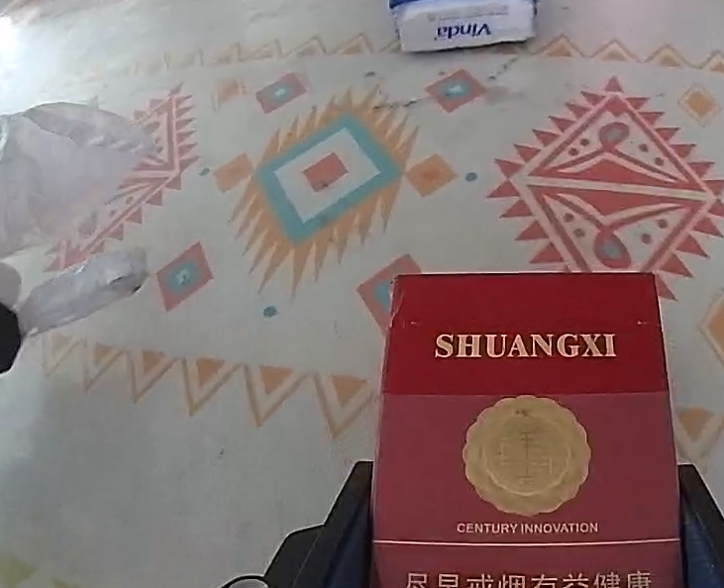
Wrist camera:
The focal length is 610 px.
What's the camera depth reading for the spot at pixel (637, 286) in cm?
11.1cm
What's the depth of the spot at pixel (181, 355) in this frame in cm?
17.0cm
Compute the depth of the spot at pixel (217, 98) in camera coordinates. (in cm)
24.3cm
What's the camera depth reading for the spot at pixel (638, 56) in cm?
20.3cm
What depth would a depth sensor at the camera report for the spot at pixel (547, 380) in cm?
10.5cm
